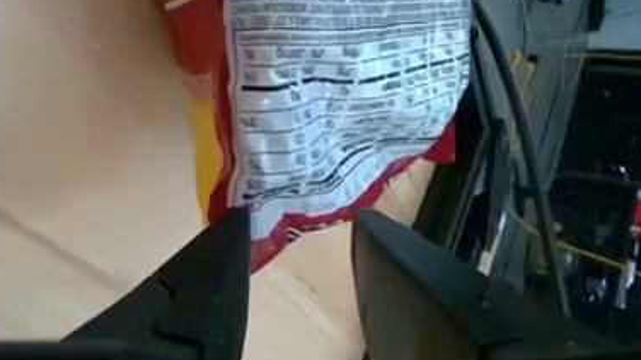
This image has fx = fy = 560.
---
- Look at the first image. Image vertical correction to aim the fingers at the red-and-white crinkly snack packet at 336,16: up
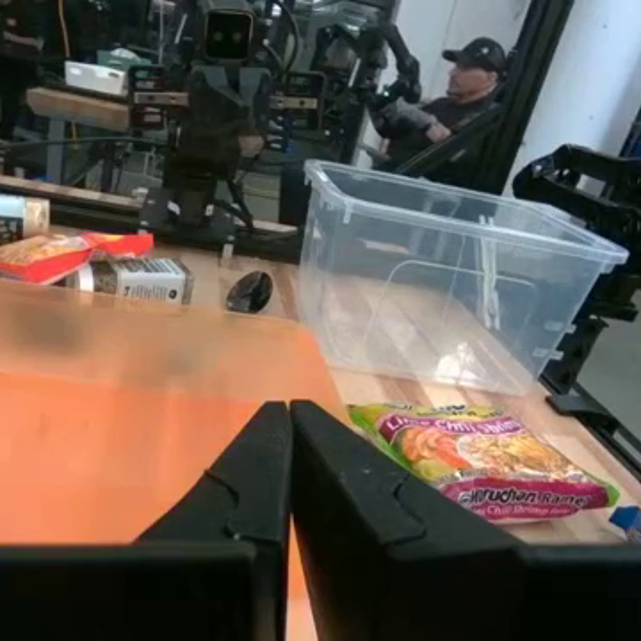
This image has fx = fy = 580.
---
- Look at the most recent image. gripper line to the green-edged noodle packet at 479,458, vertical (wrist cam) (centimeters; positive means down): 14
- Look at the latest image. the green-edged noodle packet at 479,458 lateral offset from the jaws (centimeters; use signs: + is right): 13
